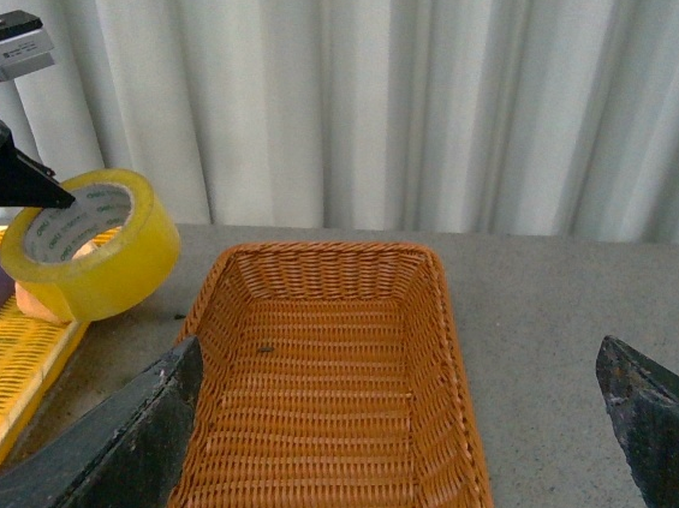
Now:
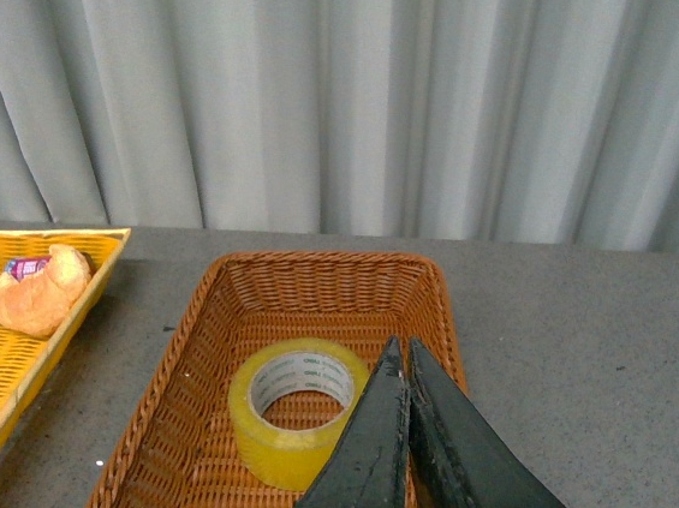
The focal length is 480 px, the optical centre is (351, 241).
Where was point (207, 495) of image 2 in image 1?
[220, 464]
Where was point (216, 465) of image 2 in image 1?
[228, 437]
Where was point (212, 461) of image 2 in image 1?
[223, 434]
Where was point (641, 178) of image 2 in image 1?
[633, 171]
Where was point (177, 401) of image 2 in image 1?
hidden
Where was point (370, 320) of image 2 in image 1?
[372, 306]
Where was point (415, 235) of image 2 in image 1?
[415, 229]
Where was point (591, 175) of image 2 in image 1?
[586, 169]
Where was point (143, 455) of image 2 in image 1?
hidden
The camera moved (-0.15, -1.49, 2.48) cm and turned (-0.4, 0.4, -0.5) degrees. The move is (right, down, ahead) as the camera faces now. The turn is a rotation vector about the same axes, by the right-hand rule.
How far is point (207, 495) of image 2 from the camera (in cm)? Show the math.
In image 1: (220, 464)
Lens distortion: small
Corrected for the turn = (220, 464) rotated by (0.4, -0.4, 0.5) degrees = (215, 459)
Shift in y = 459 - 495 = -36 px
Pixels from centre = 459 - 241 = 218 px
Depth = (focal length * move down - pixels from centre * move ahead) / shift = (480 * (-1.49) - 218 * 2.48) / (-36) = (-715.2 - 540.64) / (-36) = -1255.84 / (-36) = 34.9 cm
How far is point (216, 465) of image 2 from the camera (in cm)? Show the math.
In image 1: (228, 437)
Lens distortion: small
Corrected for the turn = (228, 437) rotated by (0.4, -0.4, 0.5) degrees = (223, 432)
Shift in y = 432 - 465 = -33 px
Pixels from centre = 432 - 241 = 191 px
Depth = (focal length * move down - pixels from centre * move ahead) / shift = (480 * (-1.49) - 191 * 2.48) / (-33) = (-715.2 - 473.68) / (-33) = -1188.88 / (-33) = 36.0 cm
